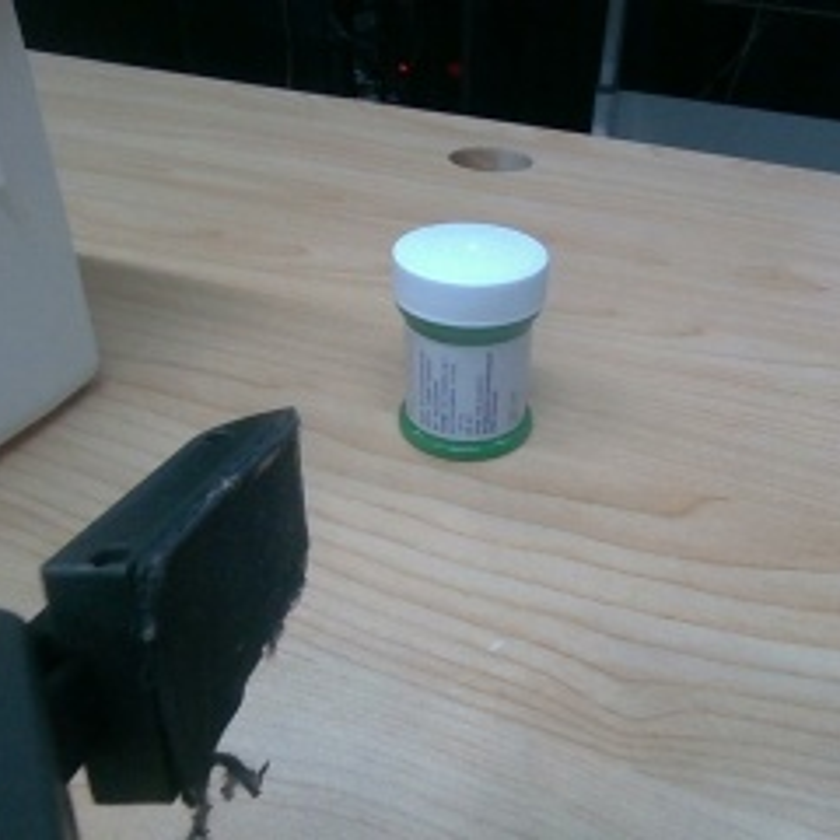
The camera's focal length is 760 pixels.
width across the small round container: 3.3 cm
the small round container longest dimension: 6.5 cm
